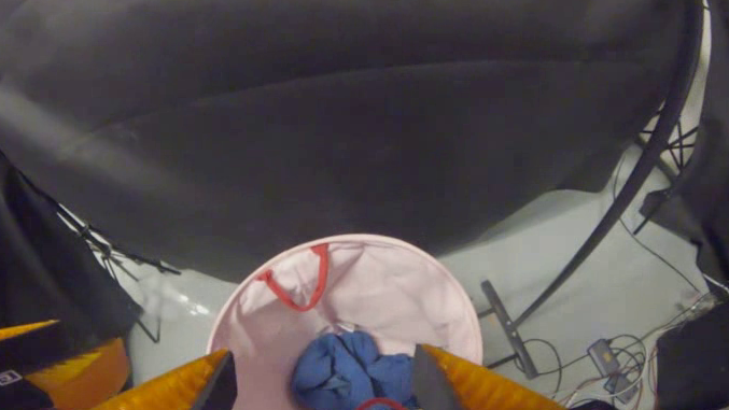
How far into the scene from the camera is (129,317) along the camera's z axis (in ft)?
3.106

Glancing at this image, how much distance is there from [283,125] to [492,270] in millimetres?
713

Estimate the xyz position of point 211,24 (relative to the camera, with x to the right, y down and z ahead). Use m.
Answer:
(-0.183, -0.264, 0.348)

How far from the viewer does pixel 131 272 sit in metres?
1.044

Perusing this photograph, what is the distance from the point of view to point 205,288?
1.043 metres

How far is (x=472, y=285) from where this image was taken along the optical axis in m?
0.887

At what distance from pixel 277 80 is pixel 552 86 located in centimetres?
42.7

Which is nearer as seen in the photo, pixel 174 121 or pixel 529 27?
pixel 529 27

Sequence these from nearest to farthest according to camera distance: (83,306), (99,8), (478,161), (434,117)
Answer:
(99,8)
(434,117)
(478,161)
(83,306)

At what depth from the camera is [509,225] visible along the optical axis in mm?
960

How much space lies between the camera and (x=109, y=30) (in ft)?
0.991

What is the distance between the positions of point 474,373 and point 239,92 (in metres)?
0.461

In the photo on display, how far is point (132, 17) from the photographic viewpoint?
303 mm

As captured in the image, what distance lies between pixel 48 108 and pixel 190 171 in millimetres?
282

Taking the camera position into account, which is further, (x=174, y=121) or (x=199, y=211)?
(x=199, y=211)

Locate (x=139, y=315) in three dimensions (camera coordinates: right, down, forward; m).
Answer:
(-0.844, 0.480, 1.038)

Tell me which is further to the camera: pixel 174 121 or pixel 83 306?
pixel 83 306

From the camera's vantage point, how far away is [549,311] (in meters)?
0.777

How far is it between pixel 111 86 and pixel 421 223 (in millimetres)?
662

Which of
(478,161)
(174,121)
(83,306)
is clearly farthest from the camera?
(83,306)

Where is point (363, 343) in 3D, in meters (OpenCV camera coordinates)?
(0.005, 0.317, 0.643)

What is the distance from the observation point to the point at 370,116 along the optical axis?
50.5cm

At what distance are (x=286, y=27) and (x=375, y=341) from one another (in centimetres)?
64.8
